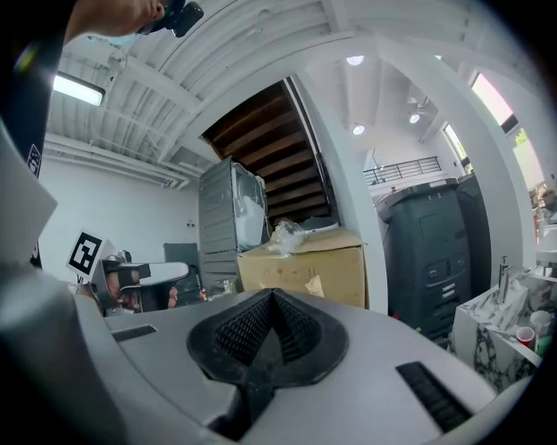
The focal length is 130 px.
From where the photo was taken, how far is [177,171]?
1937 millimetres

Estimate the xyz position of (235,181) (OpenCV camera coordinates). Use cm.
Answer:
(-36.0, -35.5, 107.5)

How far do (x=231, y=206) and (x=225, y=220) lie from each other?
0.121 metres

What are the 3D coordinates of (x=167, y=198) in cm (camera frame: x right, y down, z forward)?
(-210.1, -45.6, 207.3)

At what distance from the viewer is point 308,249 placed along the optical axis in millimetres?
450

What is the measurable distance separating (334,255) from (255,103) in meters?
1.814

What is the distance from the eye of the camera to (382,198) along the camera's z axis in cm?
70.2

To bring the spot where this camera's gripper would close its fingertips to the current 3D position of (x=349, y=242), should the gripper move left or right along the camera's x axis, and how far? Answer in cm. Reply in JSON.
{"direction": "right", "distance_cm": 26.0}

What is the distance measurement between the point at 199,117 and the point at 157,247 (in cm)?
206.2

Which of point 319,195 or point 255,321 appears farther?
point 319,195

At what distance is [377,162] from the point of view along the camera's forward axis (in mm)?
3750

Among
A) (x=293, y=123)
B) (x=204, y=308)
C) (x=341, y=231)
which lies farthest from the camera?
(x=293, y=123)

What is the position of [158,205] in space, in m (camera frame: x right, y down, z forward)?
(-2.152, -0.306, 1.906)

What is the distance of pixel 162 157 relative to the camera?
1.453m

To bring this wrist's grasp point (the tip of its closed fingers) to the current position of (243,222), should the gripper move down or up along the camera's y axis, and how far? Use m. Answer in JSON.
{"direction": "up", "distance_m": 0.048}

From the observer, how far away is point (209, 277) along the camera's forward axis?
106.5cm

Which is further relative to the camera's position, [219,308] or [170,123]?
[170,123]

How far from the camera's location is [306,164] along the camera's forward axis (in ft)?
5.876

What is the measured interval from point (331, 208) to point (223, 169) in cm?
181.7

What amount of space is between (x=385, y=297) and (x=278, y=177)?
6.478ft

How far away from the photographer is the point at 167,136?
1.323 m

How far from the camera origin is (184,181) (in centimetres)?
212.0

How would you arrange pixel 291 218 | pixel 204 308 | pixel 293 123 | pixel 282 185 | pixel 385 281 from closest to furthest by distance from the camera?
pixel 204 308 < pixel 385 281 < pixel 293 123 < pixel 282 185 < pixel 291 218

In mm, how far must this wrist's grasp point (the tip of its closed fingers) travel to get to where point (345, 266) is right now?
360

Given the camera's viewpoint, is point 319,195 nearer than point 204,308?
No

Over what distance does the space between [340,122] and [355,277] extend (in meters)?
0.865

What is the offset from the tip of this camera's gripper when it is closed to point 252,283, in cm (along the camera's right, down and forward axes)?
(-10.2, 22.3, 44.6)
